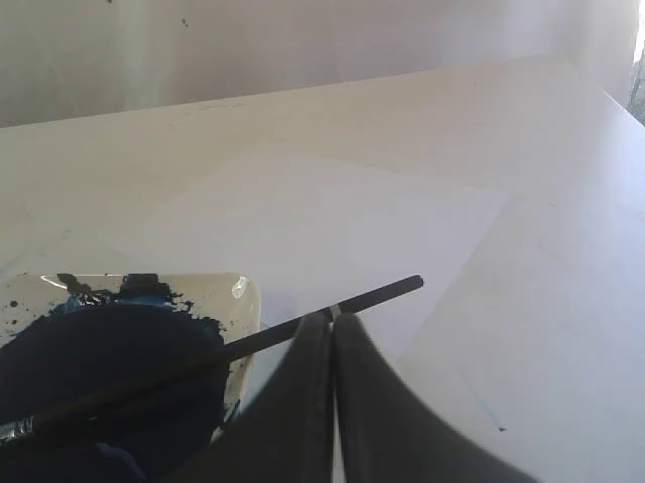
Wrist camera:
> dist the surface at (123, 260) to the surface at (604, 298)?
37.7 cm.
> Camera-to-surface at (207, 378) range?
31.0 cm.
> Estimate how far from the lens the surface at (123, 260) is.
44.3 cm.
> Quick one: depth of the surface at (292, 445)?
6.7 cm.
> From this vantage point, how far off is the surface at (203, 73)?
79.2 cm.
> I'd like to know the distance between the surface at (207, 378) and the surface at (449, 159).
31.3 cm.
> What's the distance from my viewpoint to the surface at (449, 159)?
49.2 cm.
